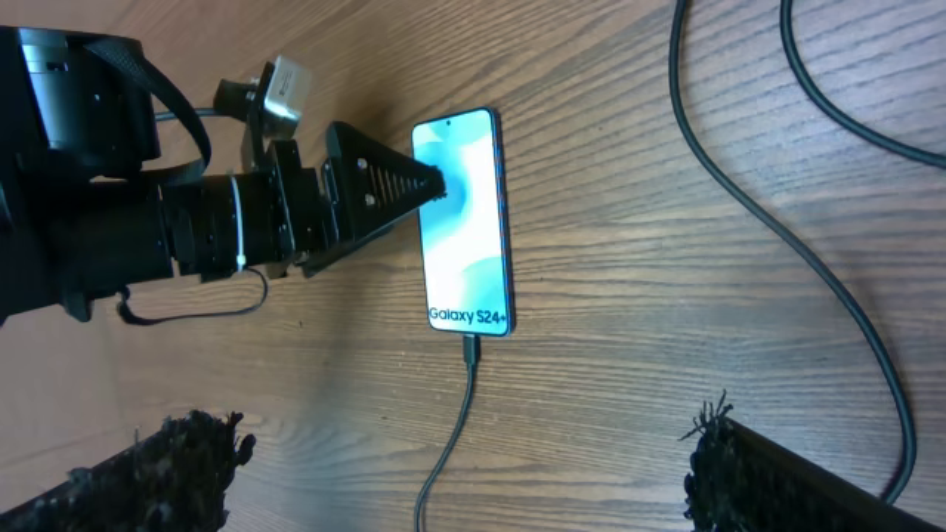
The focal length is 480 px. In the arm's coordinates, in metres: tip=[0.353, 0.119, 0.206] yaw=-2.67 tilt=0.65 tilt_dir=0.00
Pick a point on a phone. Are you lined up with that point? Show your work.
Phone: pixel (464, 220)
Where the gripper would land, going straight down: (684, 279)
Error right in the image ≈ -0.150 m
Error up in the image ≈ 0.028 m
Image right, in the arm's axes = (cos(yaw), sin(yaw)) = (cos(-2.67), sin(-2.67)) = (-0.891, -0.454)
Image up, in the arm's axes = (-sin(yaw), cos(yaw)) = (0.454, -0.891)
Move = error right × image right + error up × image up = -0.150 × (-0.891, -0.454) + 0.028 × (0.454, -0.891) = (0.146, 0.043) m
Goal = tip + move = (0.353, 0.119) + (0.146, 0.043) = (0.499, 0.162) m
Length of the move = √(0.146² + 0.043²) = 0.152 m
Lined up (within 0.02 m)? 0.152 ≥ 0.02, so no
